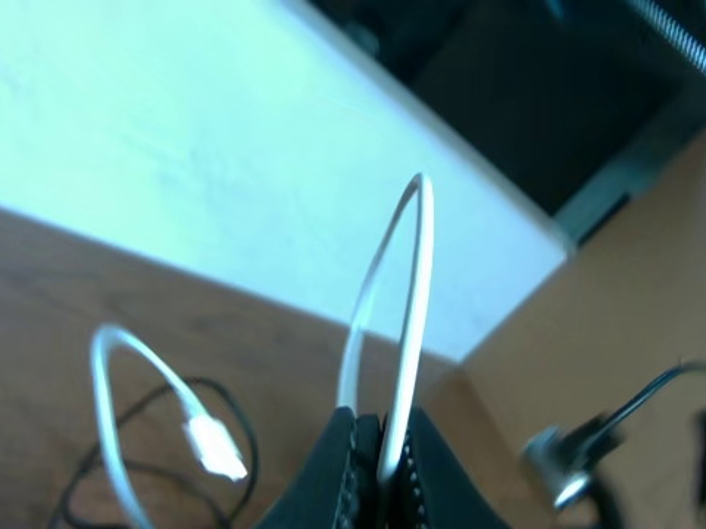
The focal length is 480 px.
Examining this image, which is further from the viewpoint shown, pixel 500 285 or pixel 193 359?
pixel 500 285

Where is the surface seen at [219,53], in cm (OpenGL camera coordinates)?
(-14.3, 22.8, -52.2)

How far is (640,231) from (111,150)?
91.0cm

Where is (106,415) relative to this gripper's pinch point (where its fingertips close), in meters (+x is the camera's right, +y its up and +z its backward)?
(-0.223, -0.100, -0.339)

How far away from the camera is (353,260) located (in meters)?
0.785

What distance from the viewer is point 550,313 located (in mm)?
988

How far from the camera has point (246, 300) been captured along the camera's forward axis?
730mm

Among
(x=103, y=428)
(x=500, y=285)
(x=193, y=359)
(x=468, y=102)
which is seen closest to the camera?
(x=103, y=428)

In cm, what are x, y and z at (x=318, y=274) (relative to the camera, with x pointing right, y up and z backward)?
(-5.5, -1.5, -77.5)

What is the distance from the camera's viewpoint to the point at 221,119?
56.7 centimetres

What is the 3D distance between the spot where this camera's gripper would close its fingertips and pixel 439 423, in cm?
79.9

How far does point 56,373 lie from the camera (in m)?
0.438

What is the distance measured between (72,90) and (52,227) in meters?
0.167

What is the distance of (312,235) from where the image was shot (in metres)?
0.724

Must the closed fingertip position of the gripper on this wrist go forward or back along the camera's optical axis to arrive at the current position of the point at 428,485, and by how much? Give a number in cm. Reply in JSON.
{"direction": "back", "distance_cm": 3.1}

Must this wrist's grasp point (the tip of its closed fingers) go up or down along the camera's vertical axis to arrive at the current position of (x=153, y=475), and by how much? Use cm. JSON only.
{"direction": "down", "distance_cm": 15.2}

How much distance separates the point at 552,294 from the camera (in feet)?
3.280

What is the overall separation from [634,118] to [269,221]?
739 millimetres

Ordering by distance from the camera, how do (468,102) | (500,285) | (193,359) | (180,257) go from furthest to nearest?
1. (500,285)
2. (468,102)
3. (180,257)
4. (193,359)

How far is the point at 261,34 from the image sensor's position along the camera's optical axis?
0.525 meters

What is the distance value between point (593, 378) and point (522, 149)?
17.89 inches

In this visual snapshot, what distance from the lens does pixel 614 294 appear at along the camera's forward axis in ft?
2.970

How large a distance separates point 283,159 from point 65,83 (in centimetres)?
24.4

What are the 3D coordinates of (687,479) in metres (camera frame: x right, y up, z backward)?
(0.537, -0.346, -0.729)

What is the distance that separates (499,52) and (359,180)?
29.8 cm

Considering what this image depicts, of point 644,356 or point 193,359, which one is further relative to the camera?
point 644,356
